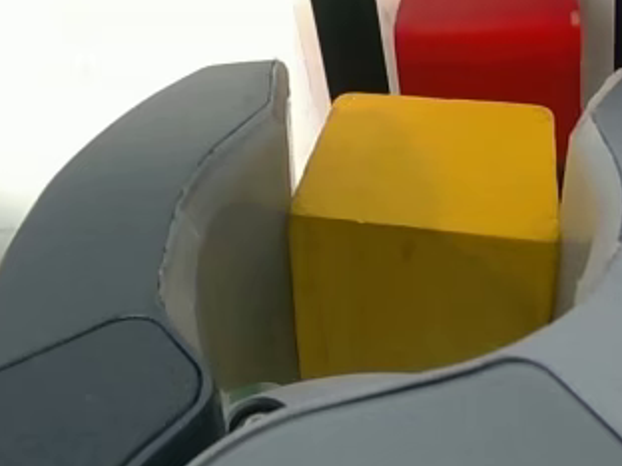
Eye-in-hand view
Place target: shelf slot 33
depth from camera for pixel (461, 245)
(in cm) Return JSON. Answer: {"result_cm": 11.1}
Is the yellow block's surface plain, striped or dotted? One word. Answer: Plain
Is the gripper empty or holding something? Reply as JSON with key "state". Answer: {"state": "holding something"}
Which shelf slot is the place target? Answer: The place target is shelf slot 33.
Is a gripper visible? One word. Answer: Yes
